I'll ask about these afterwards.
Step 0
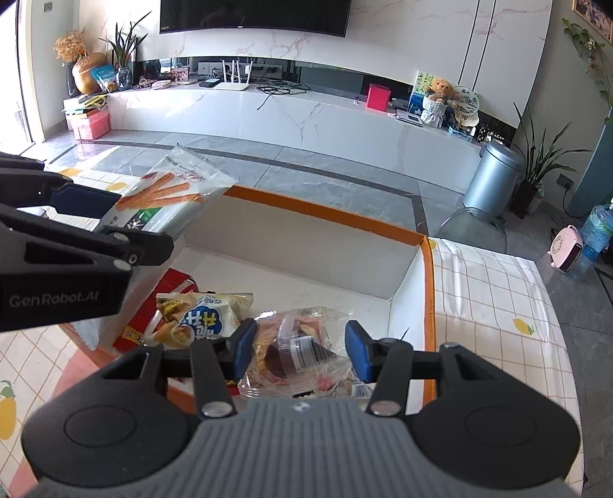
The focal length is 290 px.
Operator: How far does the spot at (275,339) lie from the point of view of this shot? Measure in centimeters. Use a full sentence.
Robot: From the lens, the spot at (275,339) is about 13.0 cm away.
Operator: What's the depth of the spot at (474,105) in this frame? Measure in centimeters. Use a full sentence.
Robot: The spot at (474,105) sits 126.1 cm from the camera.
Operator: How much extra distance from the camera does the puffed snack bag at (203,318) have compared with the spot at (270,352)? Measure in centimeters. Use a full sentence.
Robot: The puffed snack bag at (203,318) sits deeper in the scene than the spot at (270,352), by 9.9 cm.
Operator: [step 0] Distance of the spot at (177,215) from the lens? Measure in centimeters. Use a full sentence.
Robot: Measured from the camera, the spot at (177,215) is 14.6 cm away.
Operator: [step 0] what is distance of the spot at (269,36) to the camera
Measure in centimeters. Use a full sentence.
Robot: From the lens, the spot at (269,36) is about 129.7 cm away.
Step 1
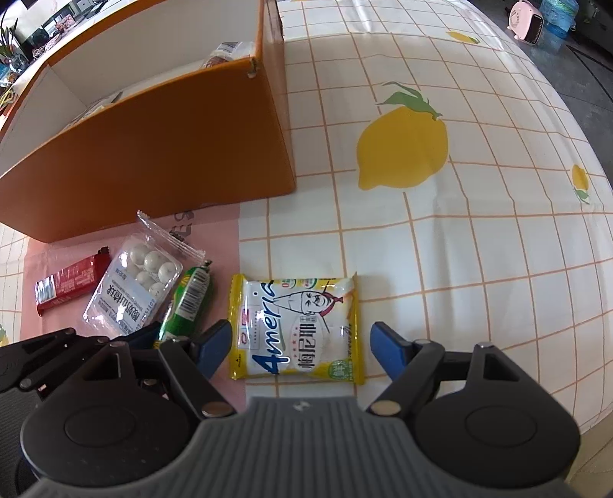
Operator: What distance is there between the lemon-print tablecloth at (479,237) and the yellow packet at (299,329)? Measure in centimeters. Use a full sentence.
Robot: The Euclidean distance from the lemon-print tablecloth at (479,237) to the yellow packet at (299,329) measures 13.9 cm.
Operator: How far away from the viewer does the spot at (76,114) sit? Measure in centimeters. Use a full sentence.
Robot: Measured from the camera, the spot at (76,114) is 26.0 cm away.
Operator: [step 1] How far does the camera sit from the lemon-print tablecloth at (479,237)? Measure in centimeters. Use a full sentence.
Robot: Looking through the camera, the lemon-print tablecloth at (479,237) is about 17.6 cm away.
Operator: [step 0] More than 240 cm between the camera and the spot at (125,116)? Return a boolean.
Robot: false
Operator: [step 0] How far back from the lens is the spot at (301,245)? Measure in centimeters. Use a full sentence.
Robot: Looking through the camera, the spot at (301,245) is about 31.8 cm away.
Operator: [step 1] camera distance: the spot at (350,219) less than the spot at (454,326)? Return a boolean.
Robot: false
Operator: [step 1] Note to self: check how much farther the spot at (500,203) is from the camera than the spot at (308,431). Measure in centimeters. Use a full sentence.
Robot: The range offset of the spot at (500,203) beyond the spot at (308,431) is 13.3 cm.
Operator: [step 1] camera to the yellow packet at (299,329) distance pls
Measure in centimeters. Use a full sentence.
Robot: The photo places the yellow packet at (299,329) at a depth of 16.2 cm.
